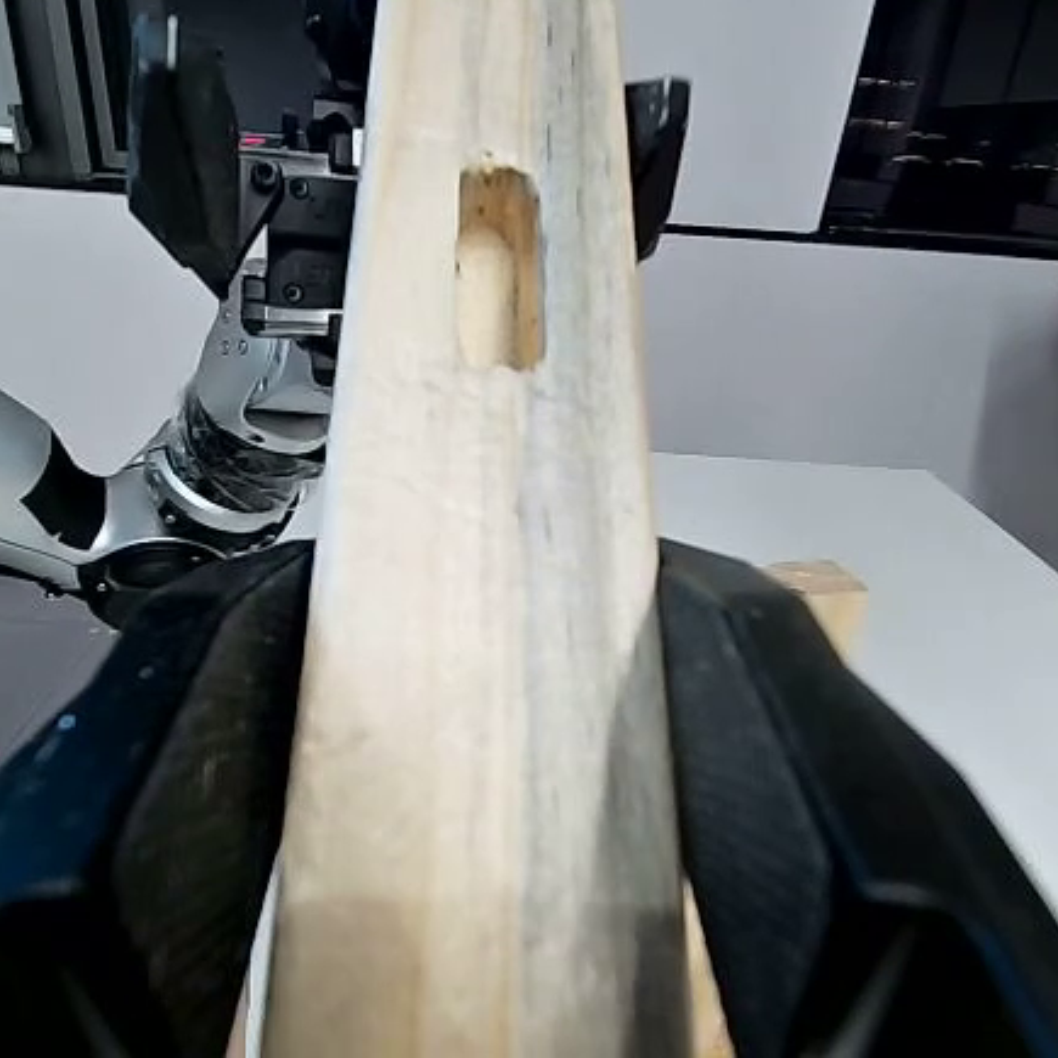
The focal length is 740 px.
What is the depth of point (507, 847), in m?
0.072
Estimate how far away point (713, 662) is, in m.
0.070
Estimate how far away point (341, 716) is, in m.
0.076
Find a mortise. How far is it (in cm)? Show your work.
Location: (499, 290)
Endpoints: (457, 270), (537, 267)
Apparent span = sqrt((537 - 457)**2 + (270 - 267)**2) = 80 px
True span ~ 1.1 cm
Distance from the camera = focal length * true span / apparent span = 740 * 1.1 / 80 = 10.2 cm
